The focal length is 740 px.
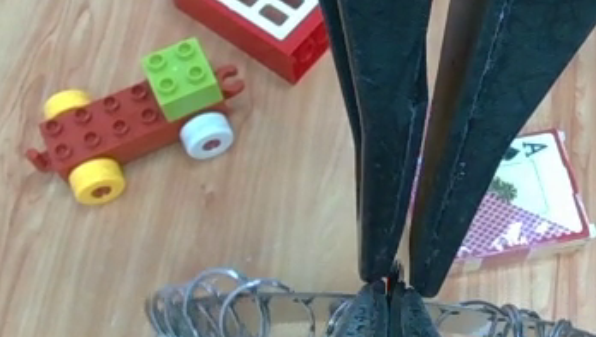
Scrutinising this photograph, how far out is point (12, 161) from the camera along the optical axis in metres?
0.45

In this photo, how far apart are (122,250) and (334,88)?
5.96 inches

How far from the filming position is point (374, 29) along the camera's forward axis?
109 mm

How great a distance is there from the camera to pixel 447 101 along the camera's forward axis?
0.13 m

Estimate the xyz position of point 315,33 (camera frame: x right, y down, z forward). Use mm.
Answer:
(12, -77, 431)

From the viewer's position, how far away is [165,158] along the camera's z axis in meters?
0.43

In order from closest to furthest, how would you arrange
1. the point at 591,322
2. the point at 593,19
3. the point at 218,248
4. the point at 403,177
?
1. the point at 593,19
2. the point at 403,177
3. the point at 591,322
4. the point at 218,248

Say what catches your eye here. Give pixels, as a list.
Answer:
- keyring [225,322]

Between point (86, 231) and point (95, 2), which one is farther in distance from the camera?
point (95, 2)

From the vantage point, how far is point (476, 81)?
0.11 metres

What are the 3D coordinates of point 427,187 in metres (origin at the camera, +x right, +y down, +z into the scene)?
(0.024, 0.003, 0.134)

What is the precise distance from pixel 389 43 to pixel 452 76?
0.067ft

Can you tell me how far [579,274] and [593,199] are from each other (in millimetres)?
46

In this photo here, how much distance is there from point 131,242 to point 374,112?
318 mm

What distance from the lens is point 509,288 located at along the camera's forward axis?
380 mm

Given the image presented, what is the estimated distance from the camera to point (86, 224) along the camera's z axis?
42.2 cm

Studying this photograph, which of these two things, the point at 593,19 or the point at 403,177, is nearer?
the point at 593,19

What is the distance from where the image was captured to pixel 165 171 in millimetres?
432
